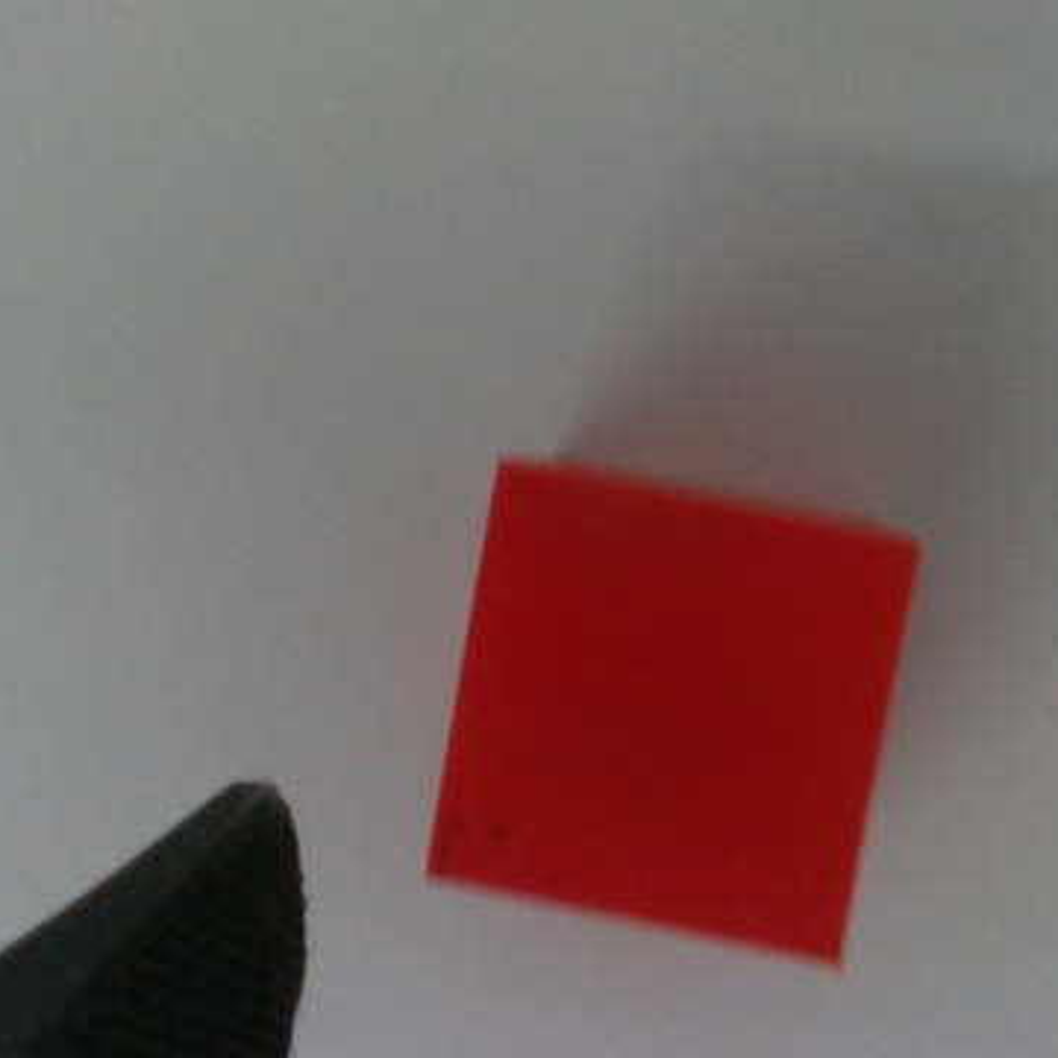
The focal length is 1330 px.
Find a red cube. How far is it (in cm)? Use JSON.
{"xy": [683, 636], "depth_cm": 15.0}
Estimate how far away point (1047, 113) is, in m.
0.191
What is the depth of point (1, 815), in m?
0.202
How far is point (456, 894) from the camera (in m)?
0.202
